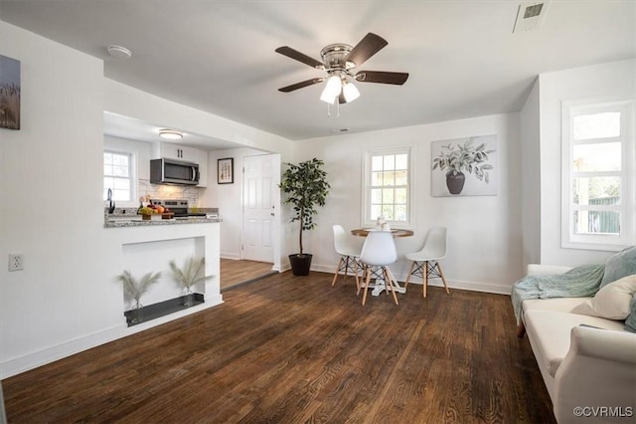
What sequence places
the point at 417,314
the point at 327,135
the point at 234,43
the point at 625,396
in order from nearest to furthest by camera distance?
the point at 625,396 < the point at 234,43 < the point at 417,314 < the point at 327,135

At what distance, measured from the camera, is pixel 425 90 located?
309 centimetres

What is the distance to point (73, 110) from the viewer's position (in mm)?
2336

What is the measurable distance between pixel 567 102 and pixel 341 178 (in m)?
3.09

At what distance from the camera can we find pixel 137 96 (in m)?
3.00

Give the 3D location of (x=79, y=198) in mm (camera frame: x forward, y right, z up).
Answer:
(2361, -1899, 107)

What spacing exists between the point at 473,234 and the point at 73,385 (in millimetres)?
4403

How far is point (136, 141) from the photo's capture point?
17.8ft

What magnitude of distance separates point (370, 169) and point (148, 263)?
11.2 ft

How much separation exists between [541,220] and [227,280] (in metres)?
4.00

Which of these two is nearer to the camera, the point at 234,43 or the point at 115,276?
the point at 234,43

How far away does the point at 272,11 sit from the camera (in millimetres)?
1858

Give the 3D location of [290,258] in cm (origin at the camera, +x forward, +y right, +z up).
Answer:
(503, -46, -78)

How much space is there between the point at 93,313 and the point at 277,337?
1.52m

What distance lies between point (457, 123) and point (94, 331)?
4725mm

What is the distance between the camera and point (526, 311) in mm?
2061

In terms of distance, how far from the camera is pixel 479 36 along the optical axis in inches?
83.4

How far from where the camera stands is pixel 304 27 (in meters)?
2.01

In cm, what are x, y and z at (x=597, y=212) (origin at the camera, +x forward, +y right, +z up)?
(260, 245, 0)

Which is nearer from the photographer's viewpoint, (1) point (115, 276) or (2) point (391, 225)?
(1) point (115, 276)

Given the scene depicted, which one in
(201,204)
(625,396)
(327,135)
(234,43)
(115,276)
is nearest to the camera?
(625,396)

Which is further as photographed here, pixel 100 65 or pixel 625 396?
pixel 100 65

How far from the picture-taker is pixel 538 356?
5.77ft
